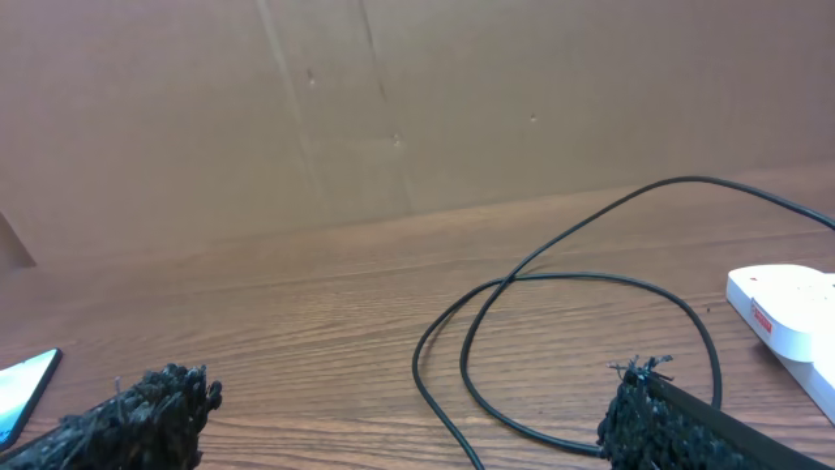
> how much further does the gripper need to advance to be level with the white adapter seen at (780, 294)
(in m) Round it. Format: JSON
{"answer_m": 0.17}
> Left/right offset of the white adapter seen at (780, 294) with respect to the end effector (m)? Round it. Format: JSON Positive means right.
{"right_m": 0.25}
